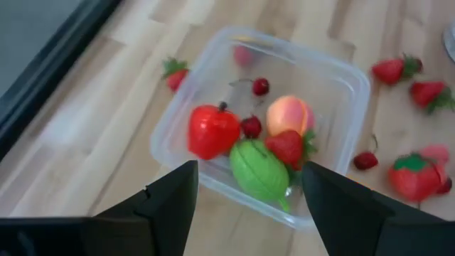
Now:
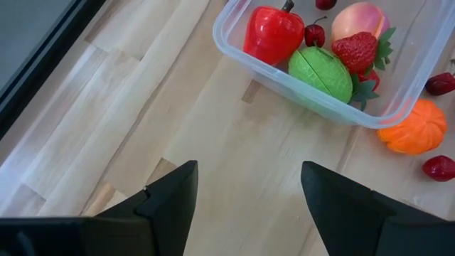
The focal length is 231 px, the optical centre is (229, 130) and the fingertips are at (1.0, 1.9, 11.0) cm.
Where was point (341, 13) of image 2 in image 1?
[273, 105]
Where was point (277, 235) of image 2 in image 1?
out of view
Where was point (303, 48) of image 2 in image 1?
[241, 143]
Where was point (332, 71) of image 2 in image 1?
[267, 168]
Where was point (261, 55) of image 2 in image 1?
[203, 151]
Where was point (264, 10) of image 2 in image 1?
[202, 110]
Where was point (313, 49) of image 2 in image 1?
[249, 146]
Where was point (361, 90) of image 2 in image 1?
[297, 177]
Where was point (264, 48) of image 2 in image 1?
[206, 143]
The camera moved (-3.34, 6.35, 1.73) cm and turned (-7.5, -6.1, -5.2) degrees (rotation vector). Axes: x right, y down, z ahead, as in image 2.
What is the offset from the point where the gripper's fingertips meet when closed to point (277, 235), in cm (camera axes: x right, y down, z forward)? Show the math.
Same point in image 1: out of view, so can't triangulate
Depth ≈ 22.0 cm
Right of the camera = (x - centre x) × depth / focal length = (277 - 229) × 22.0 / 231 = 4.6 cm
Down from the camera = (y - centre y) × depth / focal length = (235 - 130) × 22.0 / 231 = 10.0 cm
Offset = (right, down, depth) - fingertips = (4.6, 10.0, 22.0) - (1.0, 1.9, 11.0) = (3.6, 8.1, 11.0) cm
Would closing now pinch that exact spot? no
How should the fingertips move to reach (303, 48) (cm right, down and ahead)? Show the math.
Same point in image 1: (241, 143)
Lens distortion: small
With the camera's turn undone = (241, 143) rotated by (7.5, 6.1, 5.2) degrees = (266, 115)
Shift in y = 115 - 48 = 67 px
Pixels from centre = 115 - 130 = -15 px
Depth = (focal length × move down - pixels from centre × move ahead) / shift = (231 × 6.35 - (-15) × 1.73) / 67 = (1466.85 - (-25.95)) / 67 = 1492.8 / 67 = 22.3 cm
Right of the camera = (x - centre x) × depth / focal length = (303 - 229) × 22.3 / 231 = 7.1 cm
Down from the camera = (y - centre y) × depth / focal length = (48 - 130) × 22.3 / 231 = -7.9 cm
Offset = (right, down, depth) - fingertips = (7.1, -7.9, 22.3) - (1.0, 1.9, 11.0) = (6.1, -9.8, 11.3) cm
Would closing now pinch that exact spot? no
